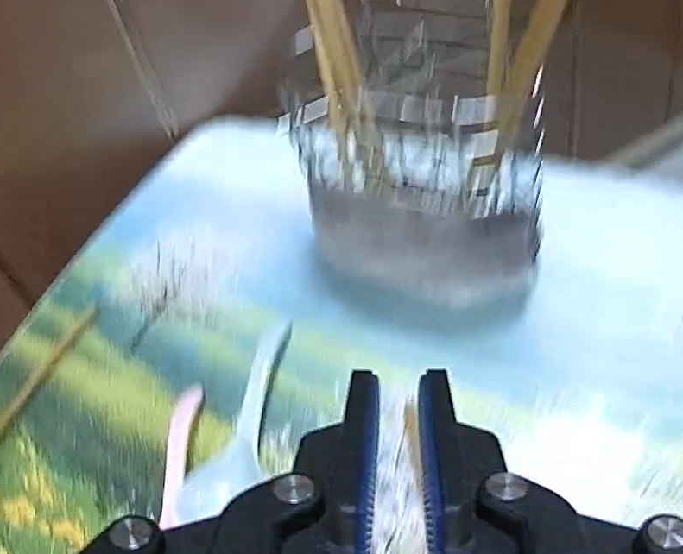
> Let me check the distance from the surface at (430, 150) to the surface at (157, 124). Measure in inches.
14.4 in
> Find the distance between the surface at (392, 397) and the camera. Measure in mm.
294 mm
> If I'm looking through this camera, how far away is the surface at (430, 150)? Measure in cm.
26.0 cm
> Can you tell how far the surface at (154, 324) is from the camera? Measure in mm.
371 mm
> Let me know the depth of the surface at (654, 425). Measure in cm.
23.9 cm
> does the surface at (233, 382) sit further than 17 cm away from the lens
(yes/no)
Yes
